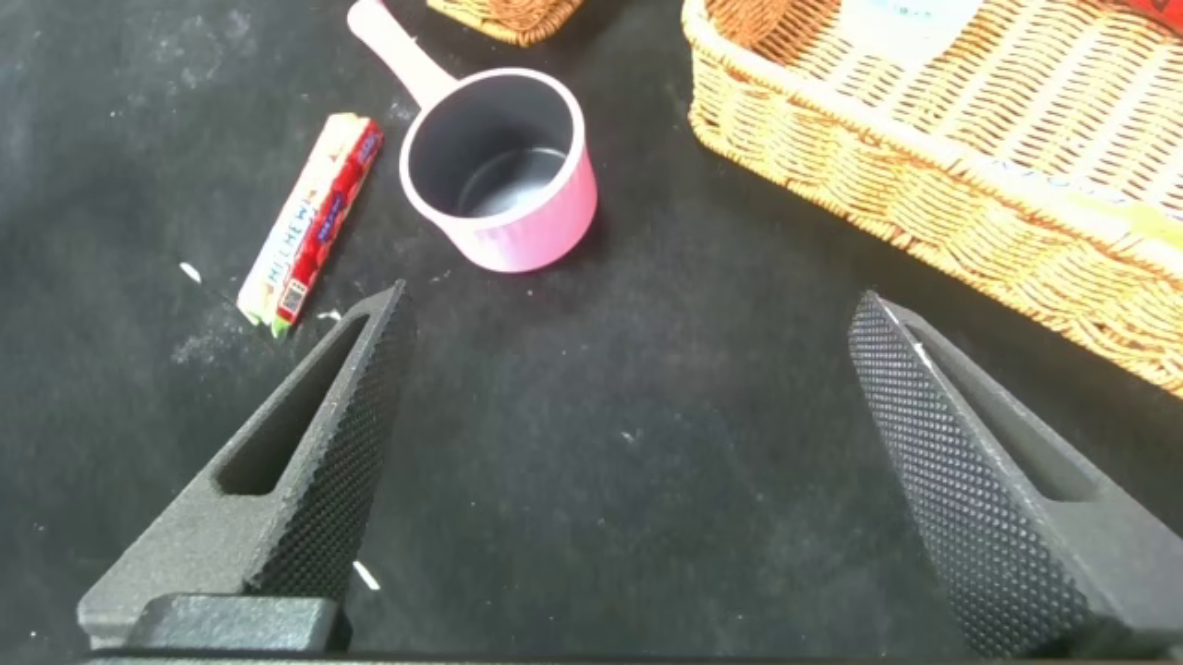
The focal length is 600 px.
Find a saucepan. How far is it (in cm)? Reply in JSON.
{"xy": [494, 165], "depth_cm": 33.0}
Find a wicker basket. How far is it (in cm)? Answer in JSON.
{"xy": [1048, 95], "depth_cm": 28.0}
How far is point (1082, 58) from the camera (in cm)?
28.4
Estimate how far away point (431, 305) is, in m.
0.314
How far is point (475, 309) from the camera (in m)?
0.307
